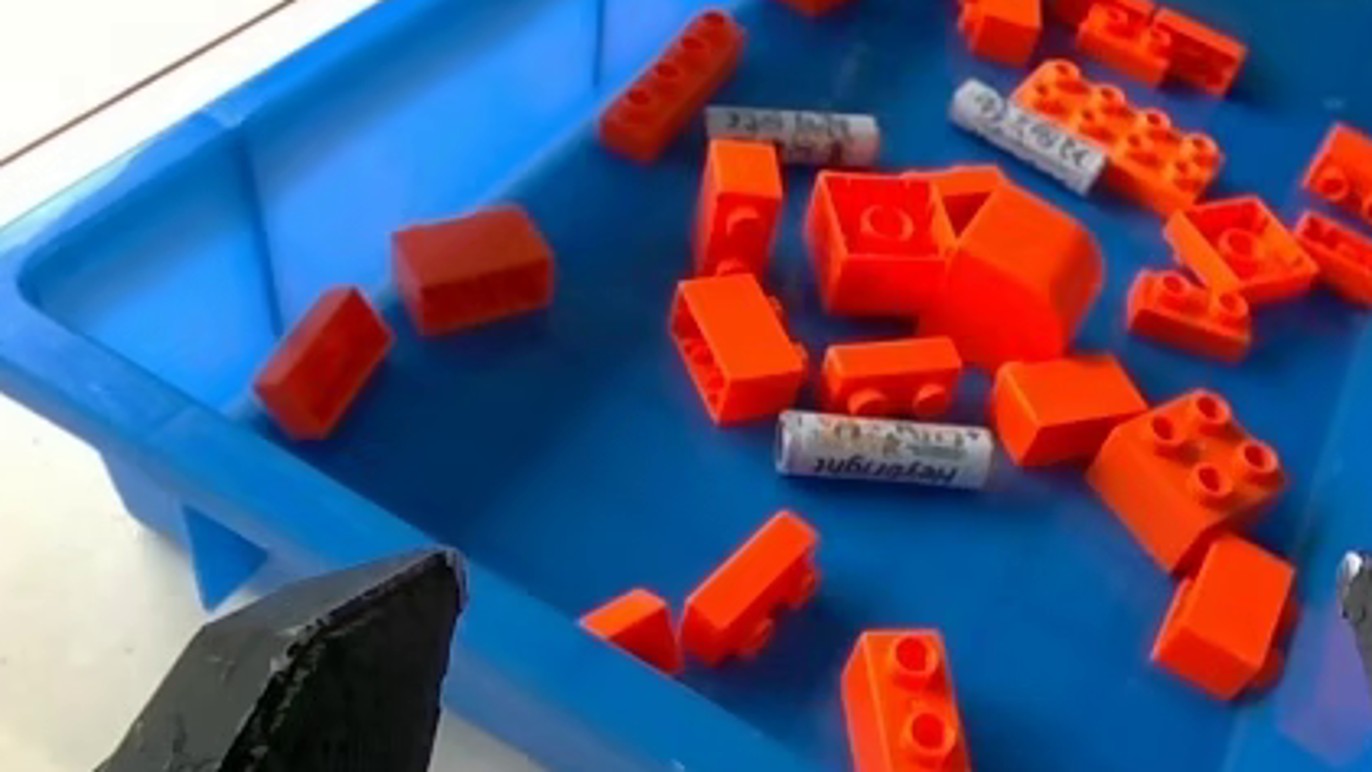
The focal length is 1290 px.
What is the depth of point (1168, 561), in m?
0.270
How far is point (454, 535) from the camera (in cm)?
23.9
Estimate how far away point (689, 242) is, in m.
0.302
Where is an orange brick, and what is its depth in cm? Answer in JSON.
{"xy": [1060, 408], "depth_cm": 27.7}
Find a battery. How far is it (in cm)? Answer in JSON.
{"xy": [813, 444], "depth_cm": 25.8}
